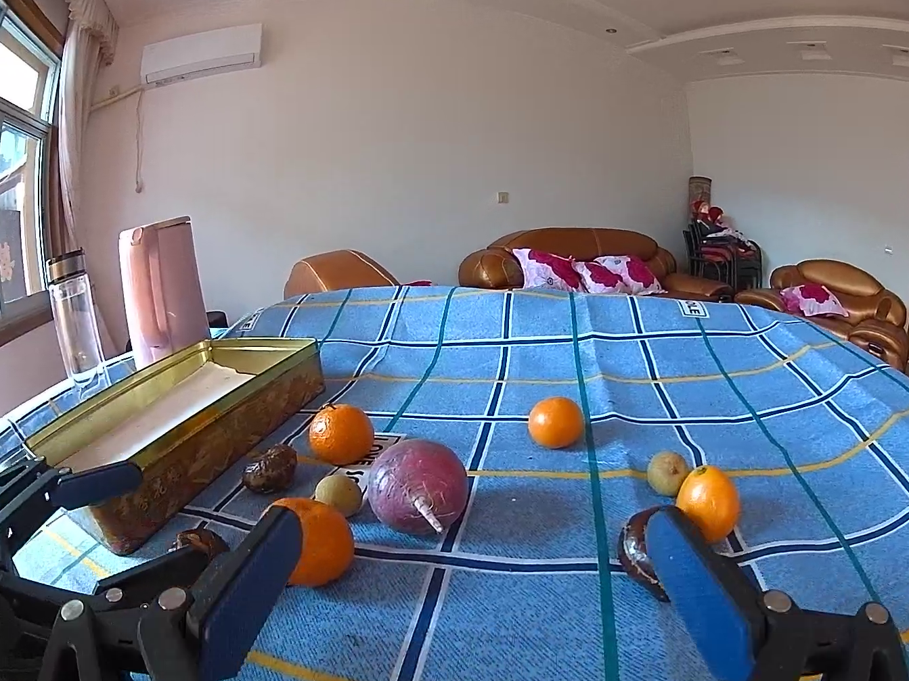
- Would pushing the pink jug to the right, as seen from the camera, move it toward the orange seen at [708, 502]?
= yes
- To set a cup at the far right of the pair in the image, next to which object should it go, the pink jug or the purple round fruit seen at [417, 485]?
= the purple round fruit
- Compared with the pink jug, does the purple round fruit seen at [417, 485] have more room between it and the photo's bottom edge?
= no
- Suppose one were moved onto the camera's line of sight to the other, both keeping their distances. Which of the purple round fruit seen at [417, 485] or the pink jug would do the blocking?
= the purple round fruit
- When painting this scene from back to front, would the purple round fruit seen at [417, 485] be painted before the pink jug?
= no
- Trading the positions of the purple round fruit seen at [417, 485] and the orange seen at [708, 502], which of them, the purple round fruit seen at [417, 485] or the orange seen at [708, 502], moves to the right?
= the purple round fruit
